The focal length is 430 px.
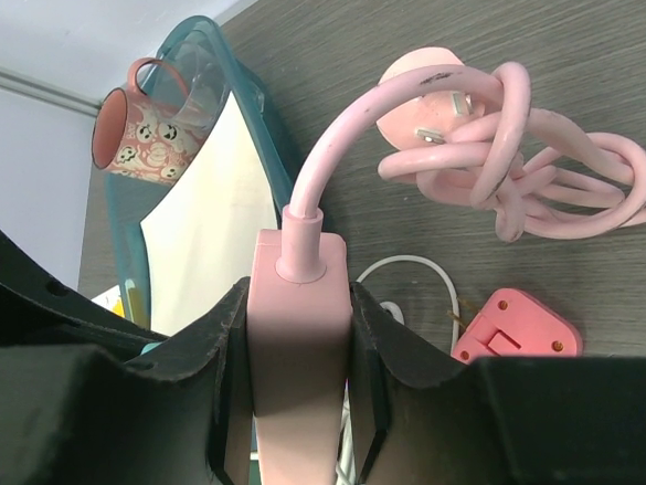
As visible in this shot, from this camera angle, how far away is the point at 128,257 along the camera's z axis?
1.557 feet

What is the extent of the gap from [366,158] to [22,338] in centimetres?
27.1

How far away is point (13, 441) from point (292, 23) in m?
0.48

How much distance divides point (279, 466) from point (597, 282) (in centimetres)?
20.1

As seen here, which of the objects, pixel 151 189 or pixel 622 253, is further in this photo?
pixel 151 189

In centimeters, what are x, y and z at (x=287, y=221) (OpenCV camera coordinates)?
(-0.9, -0.5, 10.9)

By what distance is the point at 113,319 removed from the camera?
0.575ft

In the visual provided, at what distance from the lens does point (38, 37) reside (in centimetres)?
64.1

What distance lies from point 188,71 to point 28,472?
0.47 meters

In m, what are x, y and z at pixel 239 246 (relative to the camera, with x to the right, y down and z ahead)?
(-0.067, 0.003, 0.343)

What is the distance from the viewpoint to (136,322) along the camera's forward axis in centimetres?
44.0

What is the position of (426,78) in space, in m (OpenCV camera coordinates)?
(0.027, -0.043, 0.113)

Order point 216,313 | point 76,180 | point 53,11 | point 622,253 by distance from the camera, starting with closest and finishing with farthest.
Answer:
point 216,313, point 622,253, point 53,11, point 76,180

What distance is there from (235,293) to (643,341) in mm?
220

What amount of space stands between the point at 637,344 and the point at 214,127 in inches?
14.78

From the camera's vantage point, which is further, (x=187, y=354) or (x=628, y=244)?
(x=628, y=244)

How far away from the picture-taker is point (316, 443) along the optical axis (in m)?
0.14

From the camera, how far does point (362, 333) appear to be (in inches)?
3.76

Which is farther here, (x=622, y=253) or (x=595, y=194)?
(x=622, y=253)

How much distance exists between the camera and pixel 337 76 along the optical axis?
1.300 feet

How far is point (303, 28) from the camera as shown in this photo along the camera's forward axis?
0.44 m

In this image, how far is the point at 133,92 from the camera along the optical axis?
1.406 ft

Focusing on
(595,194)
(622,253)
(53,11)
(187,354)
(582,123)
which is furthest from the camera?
(53,11)
